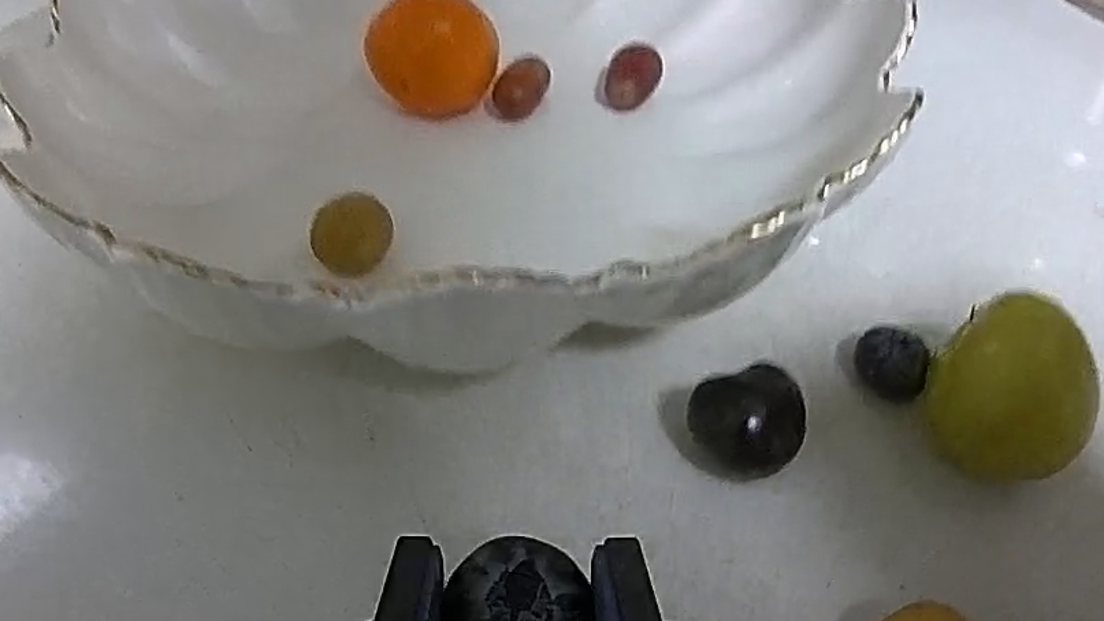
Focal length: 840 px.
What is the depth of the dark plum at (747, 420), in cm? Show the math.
Actual span ≈ 2.5 cm
Edge pixels: (734, 376), (764, 476)
Span in the image = sqrt((764 - 734)^2 + (476 - 376)^2) = 104 px
Distance = focal length * actual span / span in the image = 840 * 2.5 / 104 = 20.2 cm
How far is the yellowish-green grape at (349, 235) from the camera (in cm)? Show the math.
Actual span ≈ 2.3 cm
Edge pixels: (309, 235), (393, 235)
Span in the image = 393 - 309 = 84 px
Distance = focal length * actual span / span in the image = 840 * 2.3 / 84 = 23.0 cm
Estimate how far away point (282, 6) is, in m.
0.309
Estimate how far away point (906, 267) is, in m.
0.249
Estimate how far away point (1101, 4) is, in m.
0.382
